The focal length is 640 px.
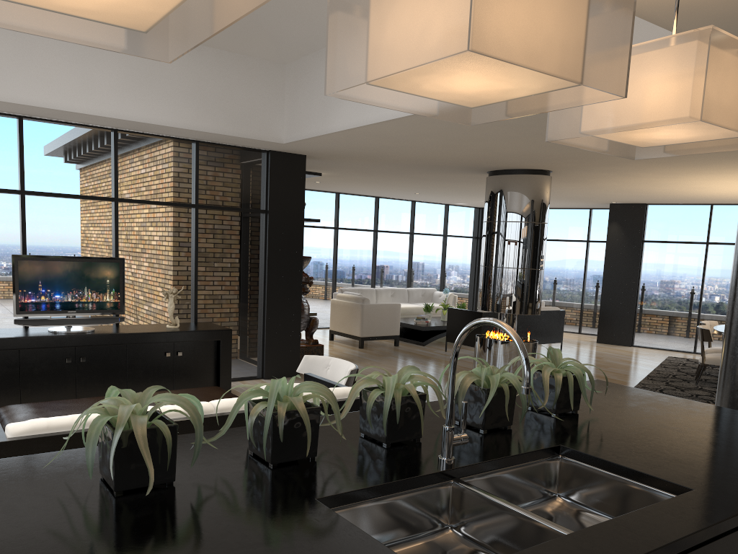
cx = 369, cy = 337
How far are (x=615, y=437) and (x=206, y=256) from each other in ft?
19.6

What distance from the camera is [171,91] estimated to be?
20.2 feet

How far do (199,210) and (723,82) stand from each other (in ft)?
20.1

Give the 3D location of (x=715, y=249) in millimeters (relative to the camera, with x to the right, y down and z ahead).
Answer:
(6270, -1593, 11519)

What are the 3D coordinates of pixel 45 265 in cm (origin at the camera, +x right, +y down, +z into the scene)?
(-300, -67, 589)

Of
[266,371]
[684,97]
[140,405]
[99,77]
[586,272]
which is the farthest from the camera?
[586,272]

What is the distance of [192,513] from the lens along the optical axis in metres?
1.36

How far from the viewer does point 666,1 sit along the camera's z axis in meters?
2.69

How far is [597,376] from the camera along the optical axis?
9094 mm

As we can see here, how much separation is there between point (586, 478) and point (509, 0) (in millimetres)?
1319

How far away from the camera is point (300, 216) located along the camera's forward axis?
779cm

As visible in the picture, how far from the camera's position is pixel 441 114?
193cm

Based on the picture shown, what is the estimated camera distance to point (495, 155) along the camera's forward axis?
7.06 meters

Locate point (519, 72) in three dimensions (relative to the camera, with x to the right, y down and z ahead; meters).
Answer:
(0.35, -0.62, 1.50)

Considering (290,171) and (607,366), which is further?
(607,366)

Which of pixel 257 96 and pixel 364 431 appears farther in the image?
pixel 257 96

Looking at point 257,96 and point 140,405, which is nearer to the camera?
point 140,405

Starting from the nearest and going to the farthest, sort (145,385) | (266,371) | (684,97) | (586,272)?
(684,97) < (145,385) < (266,371) < (586,272)

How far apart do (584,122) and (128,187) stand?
224 inches

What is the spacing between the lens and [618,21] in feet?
4.96

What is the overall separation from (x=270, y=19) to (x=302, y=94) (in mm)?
823

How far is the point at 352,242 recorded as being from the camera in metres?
13.1

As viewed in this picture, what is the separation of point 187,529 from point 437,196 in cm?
1189
